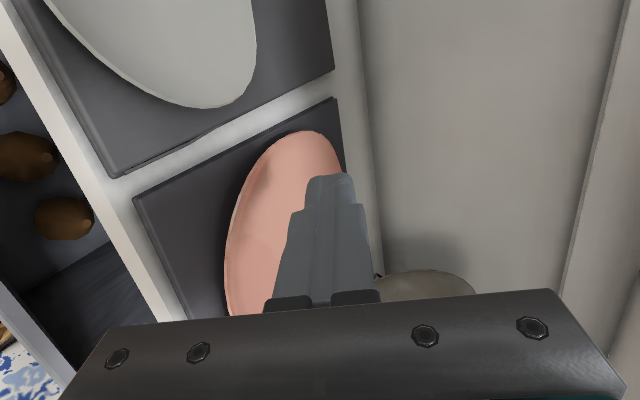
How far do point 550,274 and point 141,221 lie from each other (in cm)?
47.3

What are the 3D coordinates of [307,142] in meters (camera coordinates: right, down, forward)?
(-0.010, -0.046, 0.258)

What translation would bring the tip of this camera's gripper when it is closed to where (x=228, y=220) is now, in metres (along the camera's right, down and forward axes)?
(-0.065, 0.013, 0.051)

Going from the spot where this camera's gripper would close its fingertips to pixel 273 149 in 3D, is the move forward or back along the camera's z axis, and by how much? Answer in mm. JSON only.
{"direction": "forward", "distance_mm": 68}

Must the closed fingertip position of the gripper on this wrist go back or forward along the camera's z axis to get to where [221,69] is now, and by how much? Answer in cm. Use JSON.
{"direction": "forward", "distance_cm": 1.9}

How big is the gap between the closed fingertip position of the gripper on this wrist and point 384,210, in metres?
0.346

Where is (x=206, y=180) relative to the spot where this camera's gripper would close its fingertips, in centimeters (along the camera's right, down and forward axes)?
(-7.2, -1.1, 3.3)

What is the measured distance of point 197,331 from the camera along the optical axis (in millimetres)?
68

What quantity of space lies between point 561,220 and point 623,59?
18.0 cm

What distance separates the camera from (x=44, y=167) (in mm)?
333

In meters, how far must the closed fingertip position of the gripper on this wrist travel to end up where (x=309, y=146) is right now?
0.118

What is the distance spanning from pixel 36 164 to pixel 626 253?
2.055ft

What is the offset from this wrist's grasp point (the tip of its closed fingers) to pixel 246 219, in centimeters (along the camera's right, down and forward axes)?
(-5.3, 1.2, 5.1)

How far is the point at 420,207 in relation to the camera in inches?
17.97

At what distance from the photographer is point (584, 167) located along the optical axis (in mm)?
344

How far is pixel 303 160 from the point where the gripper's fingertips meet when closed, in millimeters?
115

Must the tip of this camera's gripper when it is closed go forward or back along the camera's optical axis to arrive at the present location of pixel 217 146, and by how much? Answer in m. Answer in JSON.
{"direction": "forward", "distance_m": 0.048}

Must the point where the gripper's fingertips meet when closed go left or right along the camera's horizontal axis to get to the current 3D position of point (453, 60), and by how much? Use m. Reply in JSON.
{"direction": "right", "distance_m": 0.139}

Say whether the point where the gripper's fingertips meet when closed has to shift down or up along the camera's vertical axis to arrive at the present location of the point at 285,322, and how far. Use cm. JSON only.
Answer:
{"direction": "down", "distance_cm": 2.5}

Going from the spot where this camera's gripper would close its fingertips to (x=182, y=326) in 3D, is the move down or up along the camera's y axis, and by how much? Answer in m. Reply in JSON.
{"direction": "down", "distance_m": 0.027}
